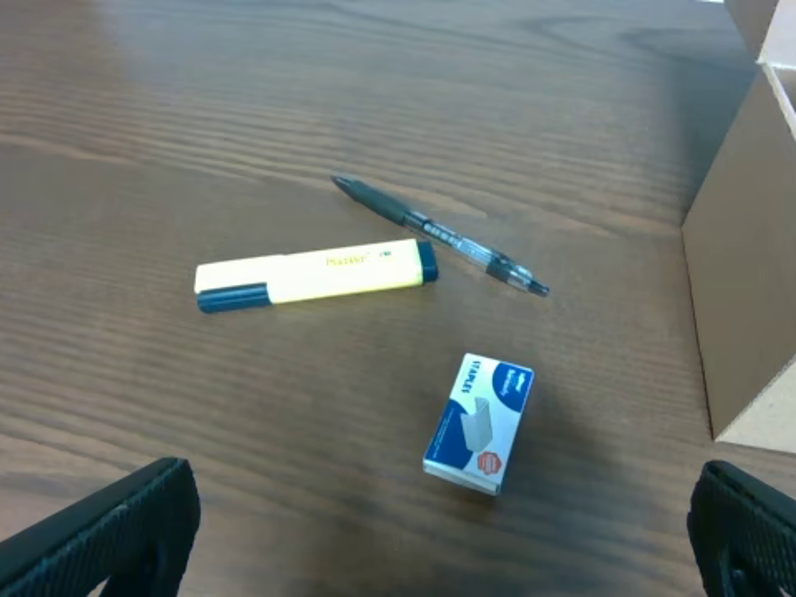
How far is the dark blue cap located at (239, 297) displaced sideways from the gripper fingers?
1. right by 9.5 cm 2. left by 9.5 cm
2. left by 9.5 cm

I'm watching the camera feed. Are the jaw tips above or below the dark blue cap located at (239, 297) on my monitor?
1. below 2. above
1. below

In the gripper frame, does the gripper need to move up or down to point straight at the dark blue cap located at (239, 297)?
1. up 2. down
2. down

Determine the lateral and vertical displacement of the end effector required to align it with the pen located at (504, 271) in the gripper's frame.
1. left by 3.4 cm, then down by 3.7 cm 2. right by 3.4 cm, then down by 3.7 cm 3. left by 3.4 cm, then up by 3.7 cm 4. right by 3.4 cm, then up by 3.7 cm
2. right by 3.4 cm, then down by 3.7 cm

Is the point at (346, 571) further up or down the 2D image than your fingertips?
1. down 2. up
1. down

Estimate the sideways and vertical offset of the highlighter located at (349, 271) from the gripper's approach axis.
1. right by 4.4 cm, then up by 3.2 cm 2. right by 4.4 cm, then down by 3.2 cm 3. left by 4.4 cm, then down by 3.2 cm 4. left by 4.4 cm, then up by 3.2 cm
3. left by 4.4 cm, then down by 3.2 cm

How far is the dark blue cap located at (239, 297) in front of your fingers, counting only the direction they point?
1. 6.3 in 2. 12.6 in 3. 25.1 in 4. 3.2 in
1. 6.3 in

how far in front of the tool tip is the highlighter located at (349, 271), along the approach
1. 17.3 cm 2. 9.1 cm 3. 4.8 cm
1. 17.3 cm

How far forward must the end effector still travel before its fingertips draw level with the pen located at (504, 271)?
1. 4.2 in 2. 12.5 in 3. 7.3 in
3. 7.3 in

